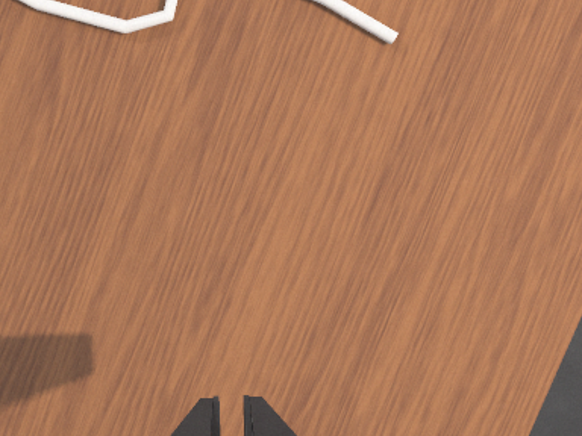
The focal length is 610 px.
[request] Up or down relative to the camera picture to get the arm pointing at the surface at (296,144)?
[reply] up
[request] Sideways, where's the surface at (296,144) compared to the fingertips, in m? Digits only. Use signs: + is left.
[reply] -0.023
[request] how much further does the gripper need to advance to be level with the surface at (296,144)
Give it in m. Digits only.
[reply] 0.063
